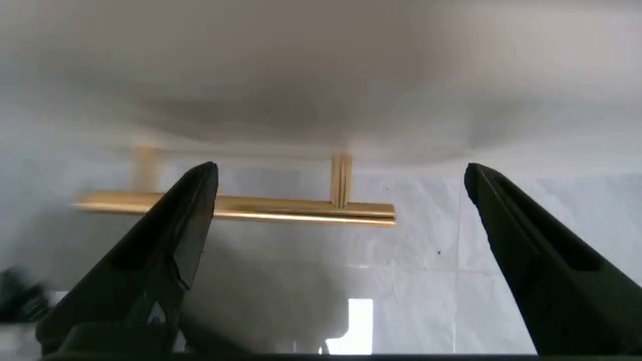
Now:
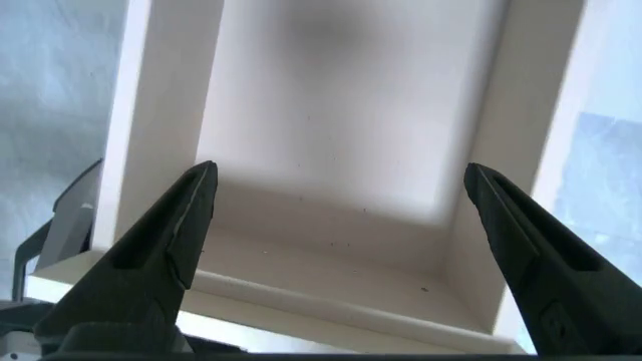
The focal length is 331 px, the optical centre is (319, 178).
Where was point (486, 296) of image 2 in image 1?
out of view
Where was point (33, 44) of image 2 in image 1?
out of view
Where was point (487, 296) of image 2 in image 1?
out of view
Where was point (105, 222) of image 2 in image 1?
out of view
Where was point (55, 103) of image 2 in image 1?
out of view
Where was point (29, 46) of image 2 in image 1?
out of view
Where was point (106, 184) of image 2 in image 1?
out of view
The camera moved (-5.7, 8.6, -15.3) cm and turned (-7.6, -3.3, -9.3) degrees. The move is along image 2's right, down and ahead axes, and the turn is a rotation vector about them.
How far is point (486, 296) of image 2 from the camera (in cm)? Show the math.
Match in image 1: out of view, so can't triangulate
Estimated depth ~ 28.8 cm
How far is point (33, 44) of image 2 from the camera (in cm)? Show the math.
Match in image 1: out of view, so can't triangulate
Estimated depth ~ 77.4 cm
